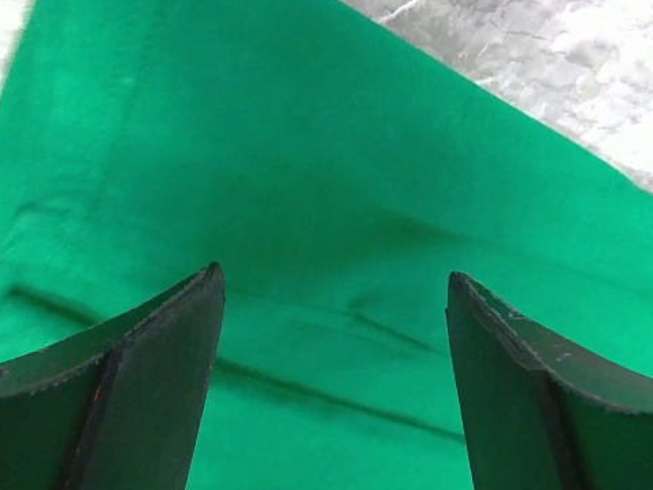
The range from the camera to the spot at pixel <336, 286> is 19.2 centimeters.
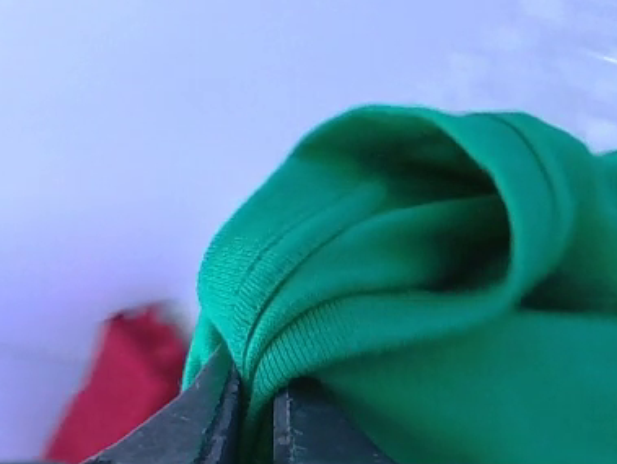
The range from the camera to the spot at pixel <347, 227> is 12.9 centimeters.
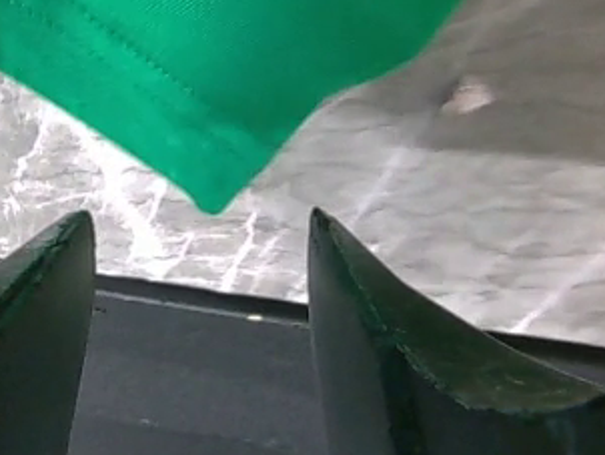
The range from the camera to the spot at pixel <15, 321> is 9.6 centimeters.
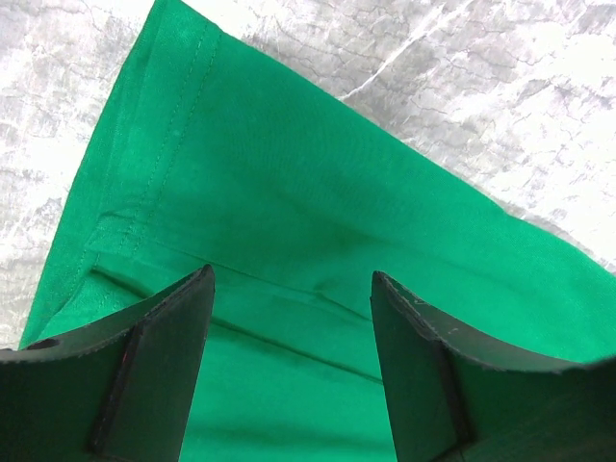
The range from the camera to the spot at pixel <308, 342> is 22.0 centimeters.
